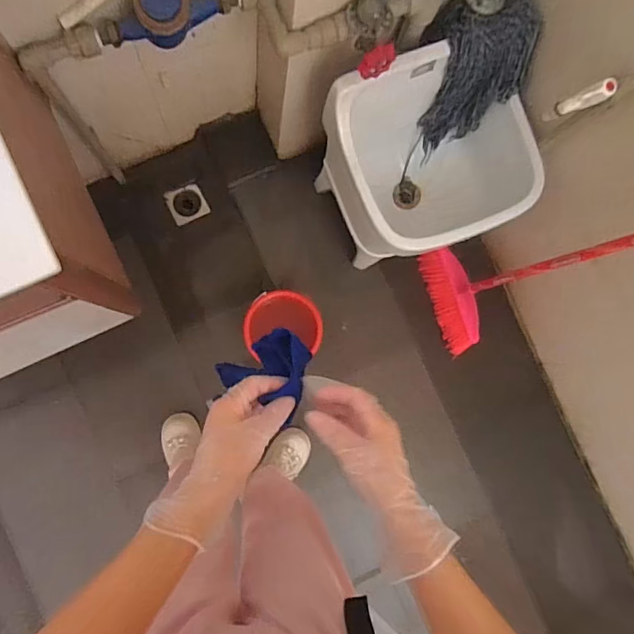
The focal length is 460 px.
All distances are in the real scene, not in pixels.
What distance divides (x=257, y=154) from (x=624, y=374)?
1.08 metres

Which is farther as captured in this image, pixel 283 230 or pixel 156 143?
pixel 283 230

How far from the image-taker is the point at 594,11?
83.0 cm

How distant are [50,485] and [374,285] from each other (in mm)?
1091

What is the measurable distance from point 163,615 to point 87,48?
837mm

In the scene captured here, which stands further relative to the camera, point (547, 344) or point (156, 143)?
point (547, 344)

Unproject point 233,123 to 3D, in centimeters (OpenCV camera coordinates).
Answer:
(-23.2, -52.2, 125.7)

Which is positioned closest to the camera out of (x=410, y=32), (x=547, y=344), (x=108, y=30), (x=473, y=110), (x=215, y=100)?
(x=108, y=30)

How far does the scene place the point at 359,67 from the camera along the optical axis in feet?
2.69

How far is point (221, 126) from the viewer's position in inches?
49.53

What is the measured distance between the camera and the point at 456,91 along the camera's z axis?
95.7cm

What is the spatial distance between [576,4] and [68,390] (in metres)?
1.41

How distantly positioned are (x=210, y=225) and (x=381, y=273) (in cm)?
50.9

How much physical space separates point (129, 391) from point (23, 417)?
11.63 inches

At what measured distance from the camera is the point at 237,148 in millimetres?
1279

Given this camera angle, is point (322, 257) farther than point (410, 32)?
Yes

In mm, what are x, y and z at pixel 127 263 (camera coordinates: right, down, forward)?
(-529, -147, 1253)

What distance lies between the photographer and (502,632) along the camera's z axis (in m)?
0.35

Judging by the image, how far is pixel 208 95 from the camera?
1.15 m

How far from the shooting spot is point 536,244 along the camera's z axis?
46.94 inches

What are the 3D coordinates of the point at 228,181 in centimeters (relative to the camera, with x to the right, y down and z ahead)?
(-25.4, -38.1, 130.4)

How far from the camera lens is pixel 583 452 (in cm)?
137.9

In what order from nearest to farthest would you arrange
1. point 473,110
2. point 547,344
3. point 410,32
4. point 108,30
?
point 108,30, point 410,32, point 473,110, point 547,344
